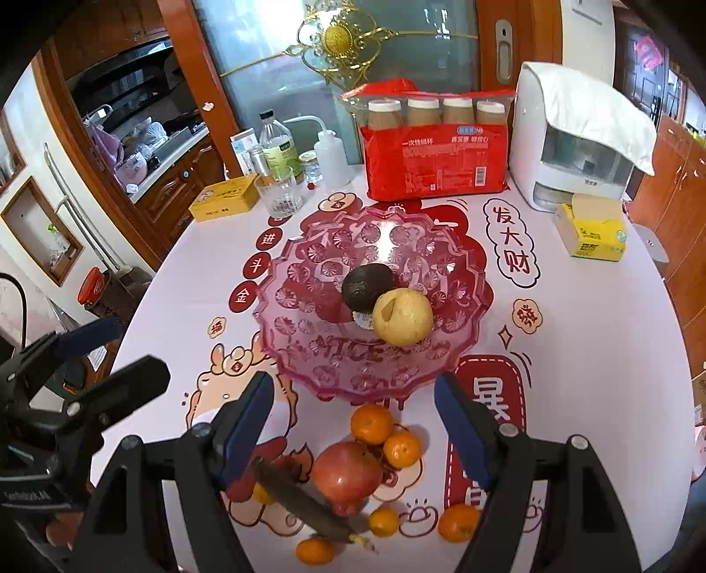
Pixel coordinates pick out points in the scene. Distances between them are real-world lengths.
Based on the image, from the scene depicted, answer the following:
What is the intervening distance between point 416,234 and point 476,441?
33.1cm

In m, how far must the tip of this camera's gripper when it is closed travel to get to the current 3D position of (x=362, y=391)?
0.120

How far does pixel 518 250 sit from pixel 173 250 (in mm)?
749

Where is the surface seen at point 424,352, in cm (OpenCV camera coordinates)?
(7.7, 5.3, 28.5)

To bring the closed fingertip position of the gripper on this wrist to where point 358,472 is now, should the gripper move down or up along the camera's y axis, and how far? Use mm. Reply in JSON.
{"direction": "down", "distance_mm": 116}

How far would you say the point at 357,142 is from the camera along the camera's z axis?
1.933 feet

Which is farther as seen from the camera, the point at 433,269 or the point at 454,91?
the point at 454,91

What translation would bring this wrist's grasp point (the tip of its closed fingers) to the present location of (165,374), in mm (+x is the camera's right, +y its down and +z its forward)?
(-83, -6, -36)

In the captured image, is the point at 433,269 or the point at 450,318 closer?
the point at 450,318

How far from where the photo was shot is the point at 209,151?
141.1cm

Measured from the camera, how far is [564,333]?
0.958ft

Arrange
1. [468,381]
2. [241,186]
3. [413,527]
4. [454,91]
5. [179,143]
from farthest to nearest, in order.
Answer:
[179,143], [241,186], [454,91], [468,381], [413,527]

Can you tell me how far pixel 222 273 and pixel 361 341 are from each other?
1.001 feet

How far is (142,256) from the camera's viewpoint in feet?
3.473

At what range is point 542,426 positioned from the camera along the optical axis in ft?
0.779

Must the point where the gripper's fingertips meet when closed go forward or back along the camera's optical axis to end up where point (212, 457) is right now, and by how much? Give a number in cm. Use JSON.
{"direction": "back", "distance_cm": 6.5}

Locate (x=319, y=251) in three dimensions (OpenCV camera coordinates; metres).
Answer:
(-0.051, -0.077, 0.387)

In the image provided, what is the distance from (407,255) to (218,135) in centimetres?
61.2

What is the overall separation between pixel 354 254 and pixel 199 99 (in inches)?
23.85

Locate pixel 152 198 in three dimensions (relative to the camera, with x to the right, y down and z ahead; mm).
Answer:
(-1064, -557, 1053)

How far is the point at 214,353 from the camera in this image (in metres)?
0.371

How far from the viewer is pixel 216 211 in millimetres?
571

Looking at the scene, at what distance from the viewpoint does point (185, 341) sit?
1.285 ft

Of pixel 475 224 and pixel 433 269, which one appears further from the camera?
pixel 475 224

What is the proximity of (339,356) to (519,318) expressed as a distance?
0.814ft

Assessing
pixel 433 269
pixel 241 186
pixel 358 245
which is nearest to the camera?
pixel 433 269

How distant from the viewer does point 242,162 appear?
1.952ft
